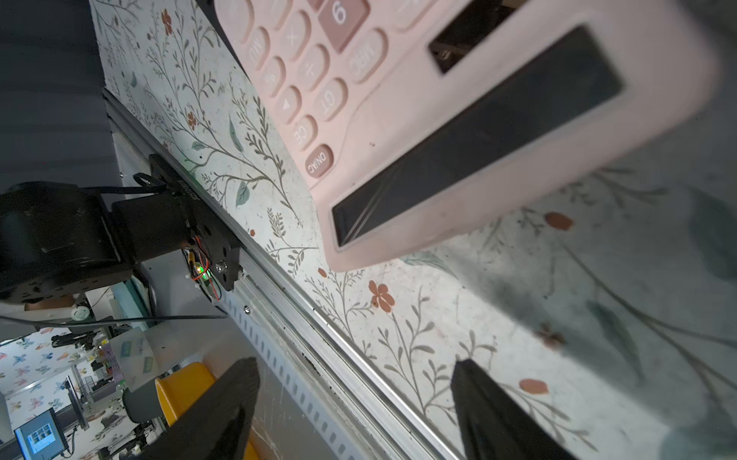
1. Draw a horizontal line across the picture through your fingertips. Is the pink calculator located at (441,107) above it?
yes
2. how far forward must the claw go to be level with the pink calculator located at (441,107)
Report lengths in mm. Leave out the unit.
17
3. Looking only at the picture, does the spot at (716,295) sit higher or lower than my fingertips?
higher
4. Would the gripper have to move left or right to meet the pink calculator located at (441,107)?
right
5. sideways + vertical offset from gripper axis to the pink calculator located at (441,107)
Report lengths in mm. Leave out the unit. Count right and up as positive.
[23, 83]
